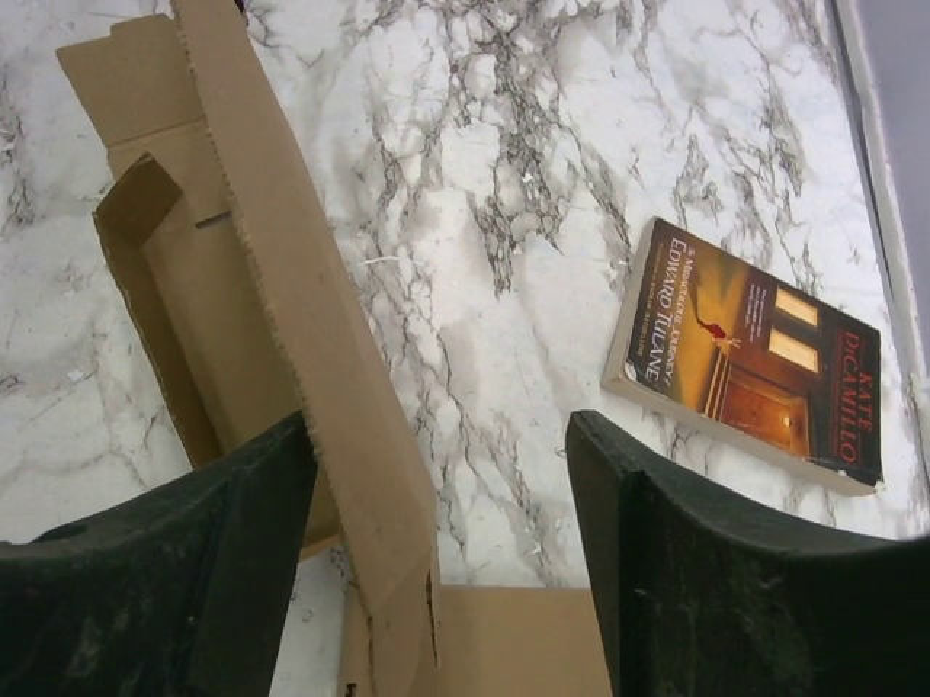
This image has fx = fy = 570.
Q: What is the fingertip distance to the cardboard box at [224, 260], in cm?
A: 21.0
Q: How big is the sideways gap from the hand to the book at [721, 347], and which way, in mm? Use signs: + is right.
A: 175
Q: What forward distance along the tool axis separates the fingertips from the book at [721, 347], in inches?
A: 6.1
